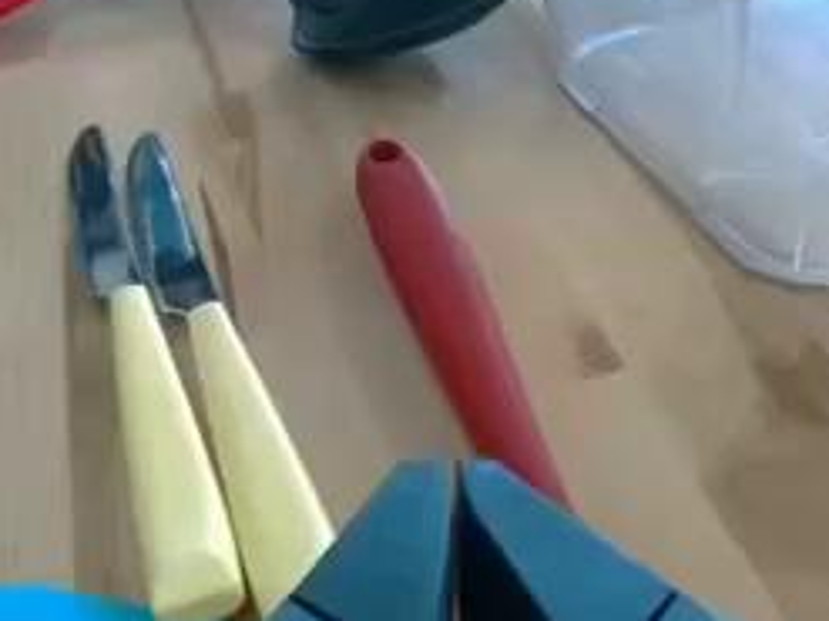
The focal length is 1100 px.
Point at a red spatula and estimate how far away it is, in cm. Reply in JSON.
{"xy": [451, 323], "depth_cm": 26.6}
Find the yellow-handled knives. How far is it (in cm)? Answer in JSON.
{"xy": [166, 458], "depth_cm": 24.2}
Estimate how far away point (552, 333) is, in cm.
26.7
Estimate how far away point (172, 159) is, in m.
0.353
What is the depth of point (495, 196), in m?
0.312
